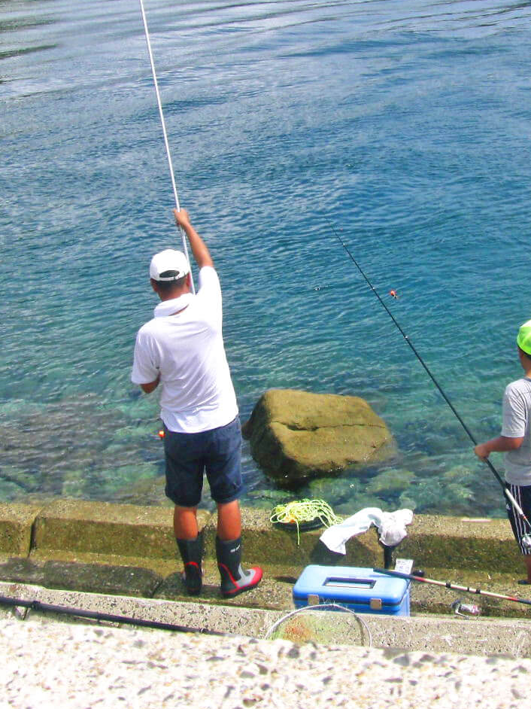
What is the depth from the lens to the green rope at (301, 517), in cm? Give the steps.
Edge pixels: (270, 518), (339, 520)
True span across the view ~ 36.9 cm
Apparent span = sqrt((339 - 270)**2 + (520 - 518)**2) = 69 px
Focal length ~ 920 px
Depth = focal length * true span / apparent span = 920 * 36.9 / 69 = 492.0 cm
